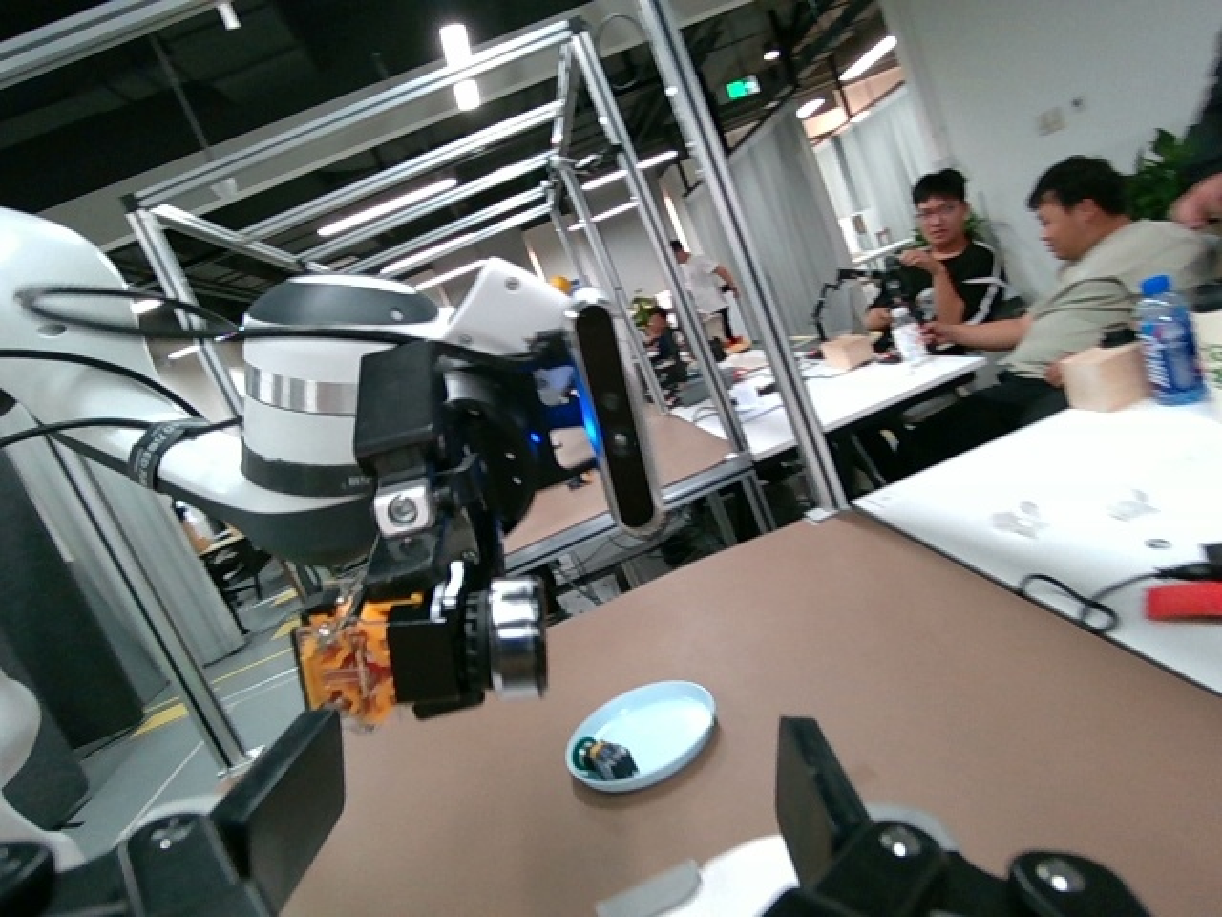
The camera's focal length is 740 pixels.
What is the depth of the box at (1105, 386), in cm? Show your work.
Actual span ≈ 10.8 cm
Opposite edges: (1098, 349), (1110, 409)
Span in the image = √((1110 − 1098)² + (409 − 349)²) = 61 px
Distance = focal length × actual span ÷ span in the image = 740 × 10.8 ÷ 61 = 131.0 cm
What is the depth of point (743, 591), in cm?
117.3
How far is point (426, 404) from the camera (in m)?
0.32
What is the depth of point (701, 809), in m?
0.72
